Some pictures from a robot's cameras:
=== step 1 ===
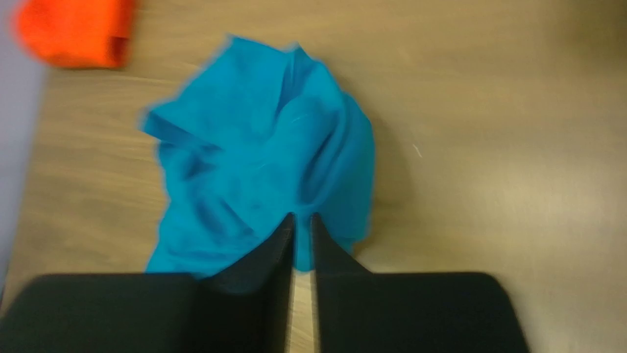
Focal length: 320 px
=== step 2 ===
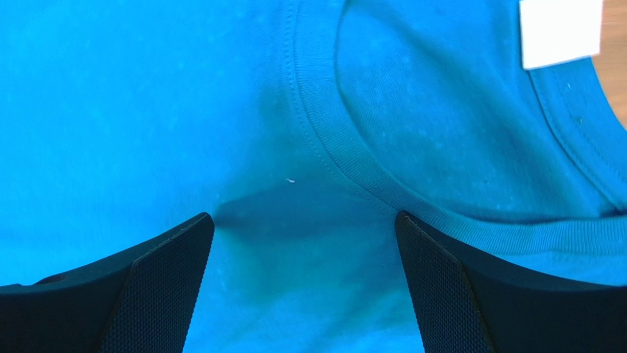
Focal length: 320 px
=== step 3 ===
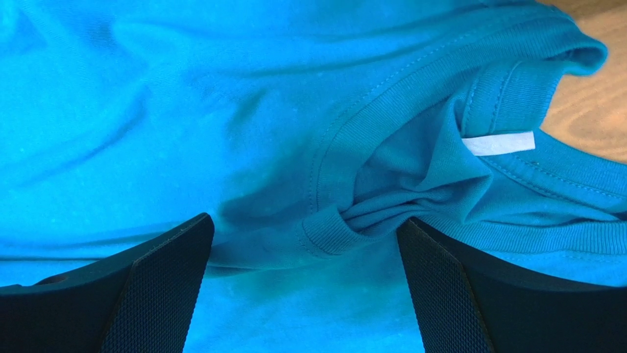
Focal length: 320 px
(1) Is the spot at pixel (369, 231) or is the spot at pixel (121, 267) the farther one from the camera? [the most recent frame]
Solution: the spot at pixel (369, 231)
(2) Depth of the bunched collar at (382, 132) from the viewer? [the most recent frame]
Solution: 136mm
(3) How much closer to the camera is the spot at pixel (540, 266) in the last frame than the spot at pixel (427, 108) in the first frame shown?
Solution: 177mm
